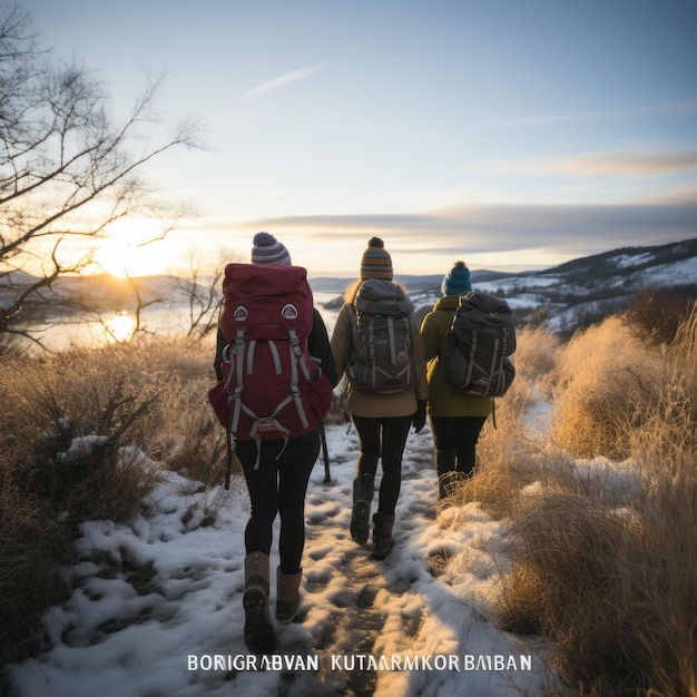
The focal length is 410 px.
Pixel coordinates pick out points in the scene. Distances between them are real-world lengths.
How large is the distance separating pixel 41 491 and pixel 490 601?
2.75 m

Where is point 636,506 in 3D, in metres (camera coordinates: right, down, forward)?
(1.55, 0.85, 2.21)

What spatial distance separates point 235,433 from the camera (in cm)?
197

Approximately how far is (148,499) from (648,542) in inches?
126

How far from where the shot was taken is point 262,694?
179cm

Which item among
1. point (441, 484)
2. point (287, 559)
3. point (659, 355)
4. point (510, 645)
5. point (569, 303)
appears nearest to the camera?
point (510, 645)

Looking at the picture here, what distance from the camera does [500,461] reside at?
3.49m

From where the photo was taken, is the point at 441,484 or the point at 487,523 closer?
the point at 487,523

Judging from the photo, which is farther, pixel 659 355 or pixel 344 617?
pixel 659 355

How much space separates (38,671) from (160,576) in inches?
31.9

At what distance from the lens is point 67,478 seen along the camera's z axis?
8.75ft

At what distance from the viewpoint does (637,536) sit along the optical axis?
1.83m

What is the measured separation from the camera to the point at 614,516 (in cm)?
203

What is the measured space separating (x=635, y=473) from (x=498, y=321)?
4.21ft

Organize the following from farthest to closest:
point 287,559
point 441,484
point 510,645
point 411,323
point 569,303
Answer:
point 569,303, point 441,484, point 411,323, point 287,559, point 510,645

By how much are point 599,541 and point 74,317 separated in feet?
48.3

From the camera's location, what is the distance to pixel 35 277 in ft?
39.8

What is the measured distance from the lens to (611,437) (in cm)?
409

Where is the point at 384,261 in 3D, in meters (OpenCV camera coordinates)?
(0.27, -0.65, 3.04)

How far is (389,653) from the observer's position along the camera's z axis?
81.8 inches

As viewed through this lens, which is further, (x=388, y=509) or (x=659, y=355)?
(x=659, y=355)

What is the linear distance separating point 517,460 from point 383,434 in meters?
1.30

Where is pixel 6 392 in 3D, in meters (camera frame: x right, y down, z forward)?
(-3.02, 0.39, 3.62)
